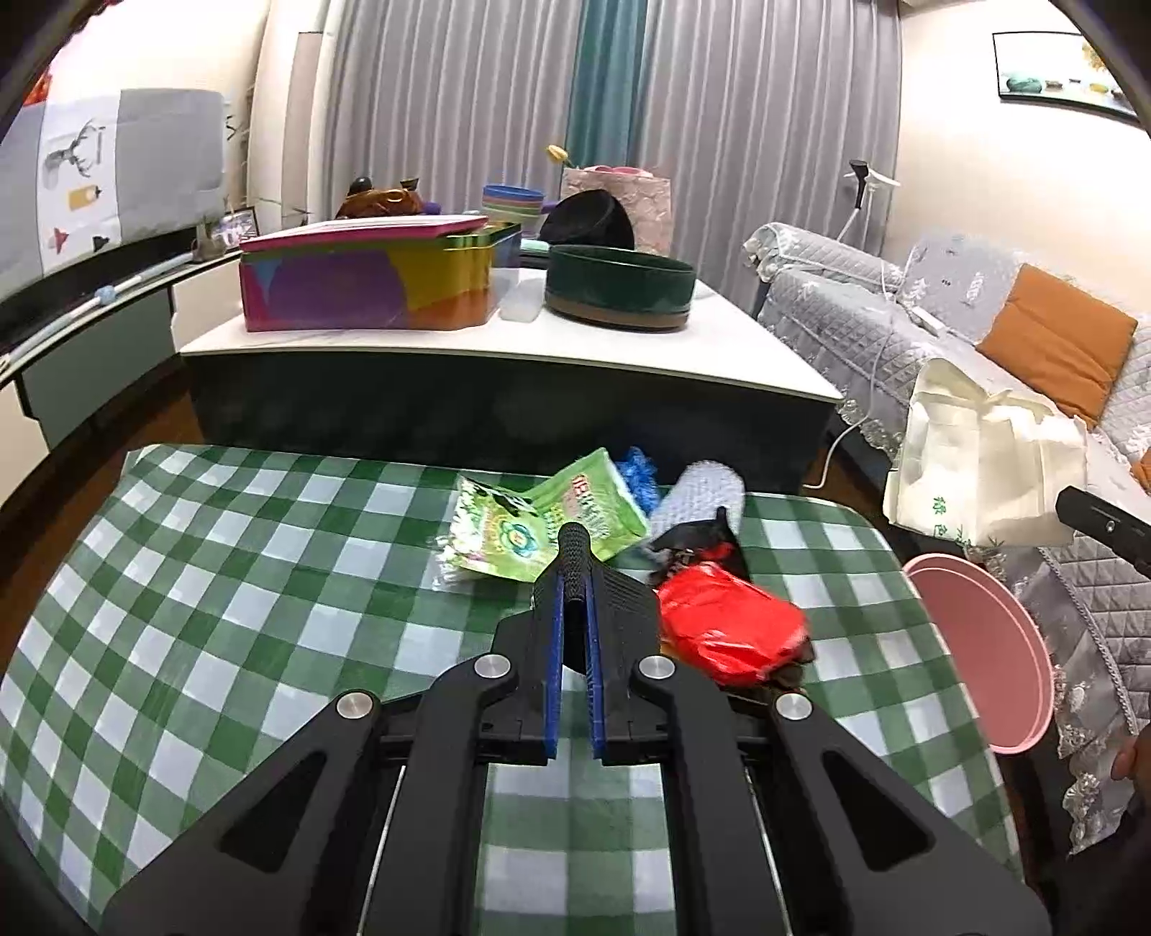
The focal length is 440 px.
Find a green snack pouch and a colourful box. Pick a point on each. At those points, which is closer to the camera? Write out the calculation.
Green snack pouch: pixel (505, 531), depth ≈ 25.3 cm
Colourful box: pixel (449, 281), depth ≈ 30.0 cm
Depths: 25.3 < 30.0
Answer: green snack pouch
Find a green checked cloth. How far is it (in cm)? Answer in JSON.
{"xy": [234, 590], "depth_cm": 21.1}
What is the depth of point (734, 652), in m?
0.159
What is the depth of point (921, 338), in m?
0.768
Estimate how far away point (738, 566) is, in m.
0.244
